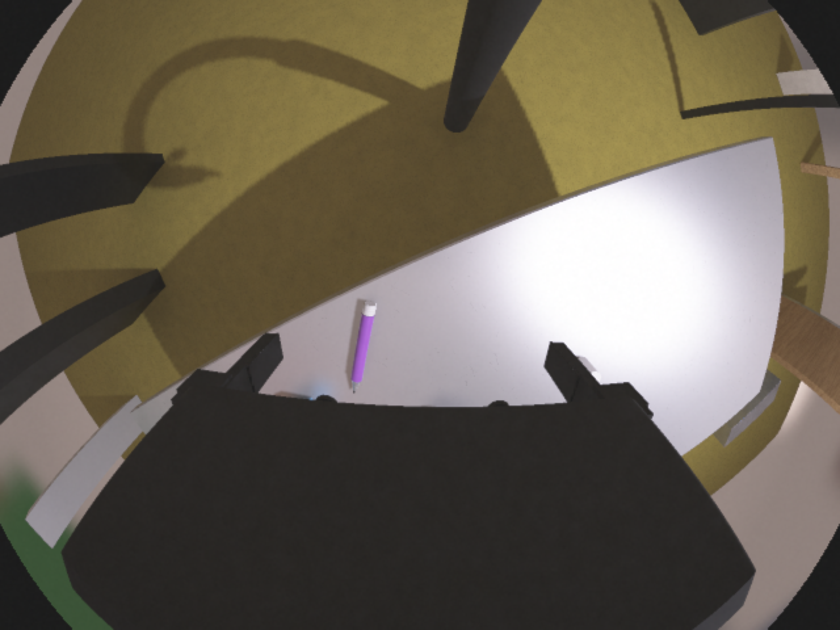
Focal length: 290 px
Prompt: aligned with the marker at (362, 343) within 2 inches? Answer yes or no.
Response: no

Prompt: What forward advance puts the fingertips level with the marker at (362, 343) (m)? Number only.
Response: 0.172

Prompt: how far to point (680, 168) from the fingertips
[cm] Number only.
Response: 38.4

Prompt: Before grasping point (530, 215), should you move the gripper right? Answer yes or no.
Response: yes

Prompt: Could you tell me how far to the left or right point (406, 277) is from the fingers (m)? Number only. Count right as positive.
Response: -0.011

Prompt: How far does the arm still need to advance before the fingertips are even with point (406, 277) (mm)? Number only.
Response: 184

